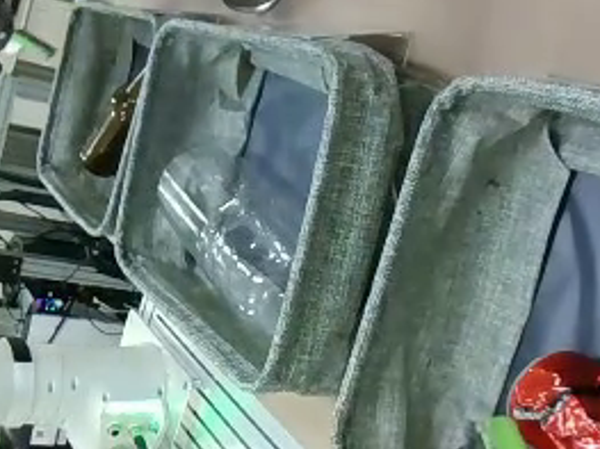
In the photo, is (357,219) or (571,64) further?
(357,219)

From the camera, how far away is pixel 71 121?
99.4 cm

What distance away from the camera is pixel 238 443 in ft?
3.048

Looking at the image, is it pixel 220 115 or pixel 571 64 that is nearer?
pixel 571 64

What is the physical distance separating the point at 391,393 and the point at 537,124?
169mm

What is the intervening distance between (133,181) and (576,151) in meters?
0.421

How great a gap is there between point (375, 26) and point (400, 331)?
26.0 centimetres

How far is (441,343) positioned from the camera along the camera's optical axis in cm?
47.1

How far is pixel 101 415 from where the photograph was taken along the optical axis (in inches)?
41.00

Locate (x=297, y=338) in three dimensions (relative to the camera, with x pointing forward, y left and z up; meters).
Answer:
(0.499, 0.001, -0.069)

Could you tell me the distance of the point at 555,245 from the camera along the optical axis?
43.4 cm

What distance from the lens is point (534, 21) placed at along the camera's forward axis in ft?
1.562

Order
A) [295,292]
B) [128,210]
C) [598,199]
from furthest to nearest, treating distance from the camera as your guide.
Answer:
1. [128,210]
2. [295,292]
3. [598,199]

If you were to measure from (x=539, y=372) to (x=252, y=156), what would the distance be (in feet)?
1.277

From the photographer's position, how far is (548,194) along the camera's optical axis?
0.436 metres

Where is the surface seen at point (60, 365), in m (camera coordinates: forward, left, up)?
(1.036, 0.311, -0.186)

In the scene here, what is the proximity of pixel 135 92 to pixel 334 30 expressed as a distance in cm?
29.6

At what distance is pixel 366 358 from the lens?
0.444m

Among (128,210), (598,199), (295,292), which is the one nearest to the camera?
(598,199)

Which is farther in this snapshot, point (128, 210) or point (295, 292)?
point (128, 210)

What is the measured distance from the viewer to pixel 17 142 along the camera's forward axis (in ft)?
7.808

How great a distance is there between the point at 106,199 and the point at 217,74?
0.894 ft

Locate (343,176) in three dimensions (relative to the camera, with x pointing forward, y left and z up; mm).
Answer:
(483, -26, 28)
